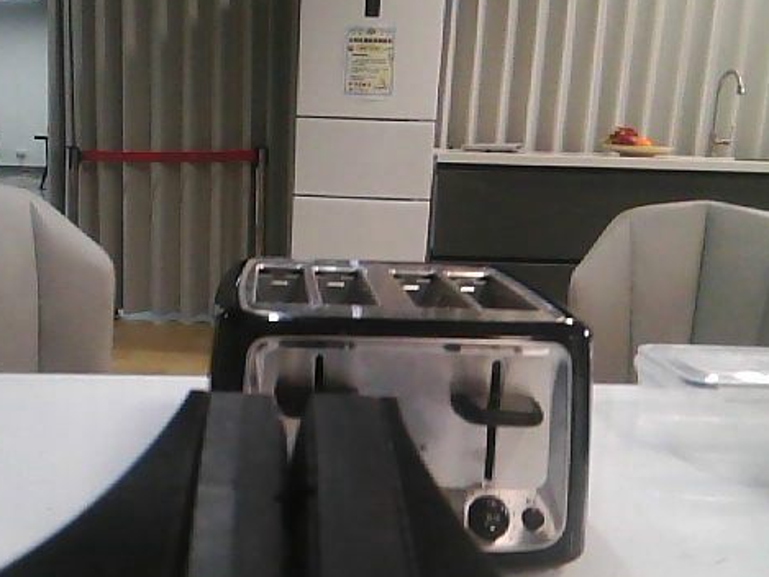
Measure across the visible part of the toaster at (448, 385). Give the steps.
Physical span ≈ 31.5 cm
Endpoints: (238, 265), (586, 465)
Span in the image = √((586 - 238)² + (465 - 265)²) = 401 px
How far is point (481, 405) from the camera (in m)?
0.520
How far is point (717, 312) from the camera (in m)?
1.671
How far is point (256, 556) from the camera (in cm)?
8.2
